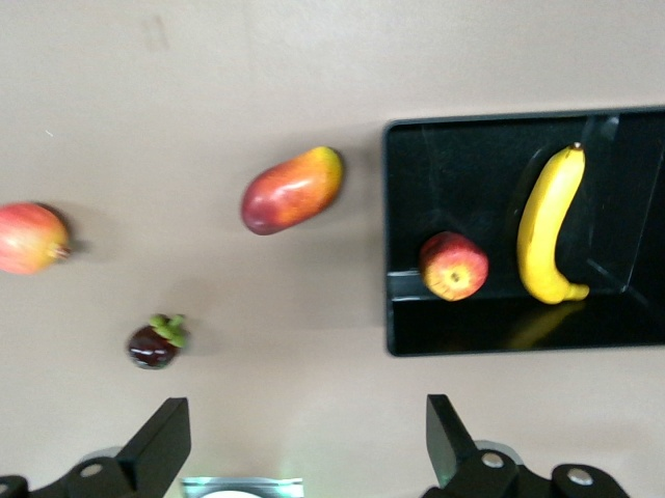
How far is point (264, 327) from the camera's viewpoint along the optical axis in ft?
1.748

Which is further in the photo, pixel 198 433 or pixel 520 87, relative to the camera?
pixel 198 433

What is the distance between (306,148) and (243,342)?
0.274m

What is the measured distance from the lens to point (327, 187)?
0.406 m

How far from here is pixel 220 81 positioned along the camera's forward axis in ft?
1.346

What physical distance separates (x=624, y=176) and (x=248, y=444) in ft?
2.046

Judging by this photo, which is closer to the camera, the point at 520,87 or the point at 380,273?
the point at 520,87

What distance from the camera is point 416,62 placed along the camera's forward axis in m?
0.400

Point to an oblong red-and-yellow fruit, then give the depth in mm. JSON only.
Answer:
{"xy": [292, 190], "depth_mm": 400}

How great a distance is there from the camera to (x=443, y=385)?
57.0 cm

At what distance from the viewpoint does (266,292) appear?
0.510 meters

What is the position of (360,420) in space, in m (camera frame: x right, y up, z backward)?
(0.036, -0.250, -0.599)

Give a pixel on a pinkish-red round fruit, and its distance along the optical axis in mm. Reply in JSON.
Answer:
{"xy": [31, 239], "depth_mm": 425}

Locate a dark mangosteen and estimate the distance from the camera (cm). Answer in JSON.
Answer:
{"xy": [155, 341], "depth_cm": 49.4}

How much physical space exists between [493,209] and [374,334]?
21.8cm

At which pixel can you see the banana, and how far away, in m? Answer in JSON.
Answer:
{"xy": [547, 223], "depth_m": 0.433}

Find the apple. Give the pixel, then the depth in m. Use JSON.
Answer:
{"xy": [453, 267], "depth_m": 0.424}

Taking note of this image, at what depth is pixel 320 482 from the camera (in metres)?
0.657

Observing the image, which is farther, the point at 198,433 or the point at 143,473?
the point at 198,433

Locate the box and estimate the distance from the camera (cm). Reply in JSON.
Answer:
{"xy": [456, 176], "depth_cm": 44.7}

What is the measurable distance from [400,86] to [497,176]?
147mm

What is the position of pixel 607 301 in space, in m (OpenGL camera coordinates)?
(0.332, -0.059, -0.488)

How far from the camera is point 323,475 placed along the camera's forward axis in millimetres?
650
